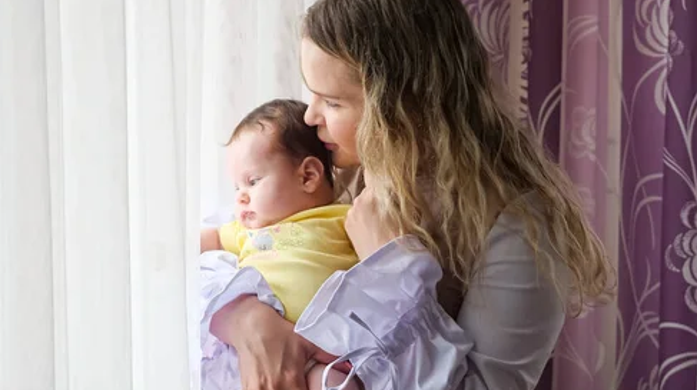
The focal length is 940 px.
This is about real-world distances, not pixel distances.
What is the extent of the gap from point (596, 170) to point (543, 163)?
2.39 feet

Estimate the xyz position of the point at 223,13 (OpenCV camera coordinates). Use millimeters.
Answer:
(-170, -248, 1282)

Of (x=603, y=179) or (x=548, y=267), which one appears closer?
(x=548, y=267)

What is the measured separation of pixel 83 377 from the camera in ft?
3.09

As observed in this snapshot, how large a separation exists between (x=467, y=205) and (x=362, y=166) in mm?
163

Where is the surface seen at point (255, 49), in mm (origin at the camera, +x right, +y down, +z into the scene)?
(-134, -211, 1356)

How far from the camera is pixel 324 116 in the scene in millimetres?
1226

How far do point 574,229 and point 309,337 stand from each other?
0.39 metres

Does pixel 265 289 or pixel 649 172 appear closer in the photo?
pixel 265 289

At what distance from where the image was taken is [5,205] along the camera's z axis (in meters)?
0.85

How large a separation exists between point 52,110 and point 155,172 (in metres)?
0.16

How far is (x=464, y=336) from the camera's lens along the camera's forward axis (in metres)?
1.14

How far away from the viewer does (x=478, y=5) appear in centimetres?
186

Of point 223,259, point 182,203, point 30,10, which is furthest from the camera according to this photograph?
point 223,259

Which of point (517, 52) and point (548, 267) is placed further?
point (517, 52)

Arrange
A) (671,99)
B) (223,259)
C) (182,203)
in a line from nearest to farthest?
(182,203), (223,259), (671,99)

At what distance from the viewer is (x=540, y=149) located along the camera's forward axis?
4.36 feet

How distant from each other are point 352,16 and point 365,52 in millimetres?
53

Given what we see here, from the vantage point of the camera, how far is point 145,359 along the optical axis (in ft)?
3.41

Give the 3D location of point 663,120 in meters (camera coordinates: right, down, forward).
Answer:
(0.64, -0.15, 1.91)

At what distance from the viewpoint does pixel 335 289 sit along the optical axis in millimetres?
1119

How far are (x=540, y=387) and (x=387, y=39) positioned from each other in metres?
1.05

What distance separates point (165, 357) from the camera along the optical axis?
1.04 metres
